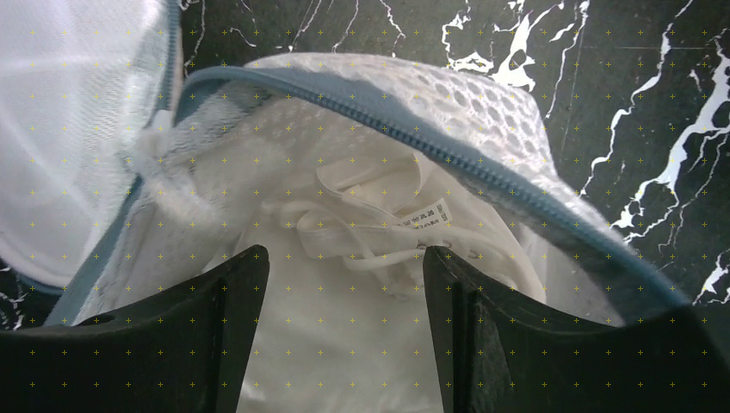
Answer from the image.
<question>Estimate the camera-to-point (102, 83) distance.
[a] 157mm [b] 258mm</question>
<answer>a</answer>
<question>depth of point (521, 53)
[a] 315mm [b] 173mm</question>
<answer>b</answer>
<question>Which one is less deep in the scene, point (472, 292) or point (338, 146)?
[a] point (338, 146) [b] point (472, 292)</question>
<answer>b</answer>
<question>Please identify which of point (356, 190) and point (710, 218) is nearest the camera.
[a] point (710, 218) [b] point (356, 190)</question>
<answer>b</answer>
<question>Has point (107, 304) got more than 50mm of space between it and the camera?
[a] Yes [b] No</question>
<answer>a</answer>
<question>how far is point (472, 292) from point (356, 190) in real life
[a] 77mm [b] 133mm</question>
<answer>a</answer>
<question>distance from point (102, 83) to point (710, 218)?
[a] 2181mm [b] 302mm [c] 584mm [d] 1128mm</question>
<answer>b</answer>
